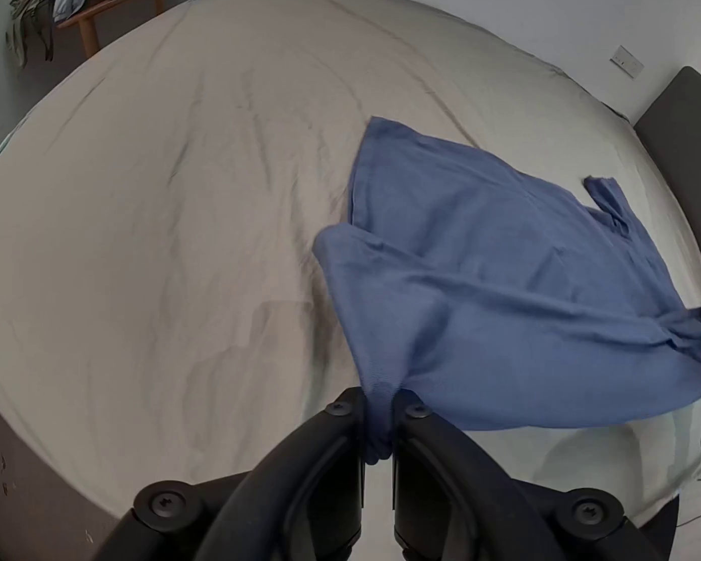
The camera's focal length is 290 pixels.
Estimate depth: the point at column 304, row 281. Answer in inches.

10.0 in

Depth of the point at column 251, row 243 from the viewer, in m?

0.261 m

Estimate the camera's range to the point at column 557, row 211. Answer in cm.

33.6 cm

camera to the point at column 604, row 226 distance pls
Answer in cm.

35.4 cm

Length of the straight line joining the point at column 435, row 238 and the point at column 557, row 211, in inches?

9.3 in

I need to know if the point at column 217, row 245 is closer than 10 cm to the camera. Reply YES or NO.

NO

